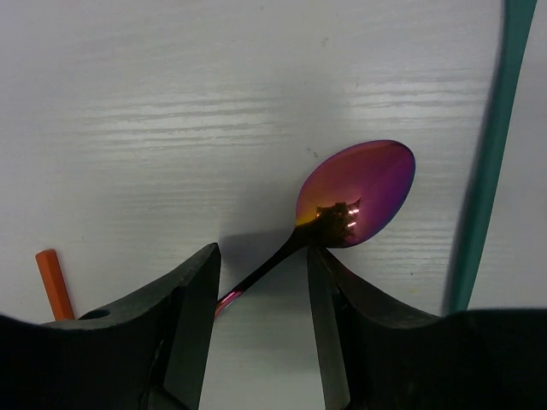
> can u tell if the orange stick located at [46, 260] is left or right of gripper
left
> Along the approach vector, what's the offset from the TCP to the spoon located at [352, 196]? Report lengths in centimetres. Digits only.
0.6
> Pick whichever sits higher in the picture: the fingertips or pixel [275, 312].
the fingertips
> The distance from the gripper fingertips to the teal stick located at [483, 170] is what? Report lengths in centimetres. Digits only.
9.7
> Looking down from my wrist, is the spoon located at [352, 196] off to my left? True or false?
false
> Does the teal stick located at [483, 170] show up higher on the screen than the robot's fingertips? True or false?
true
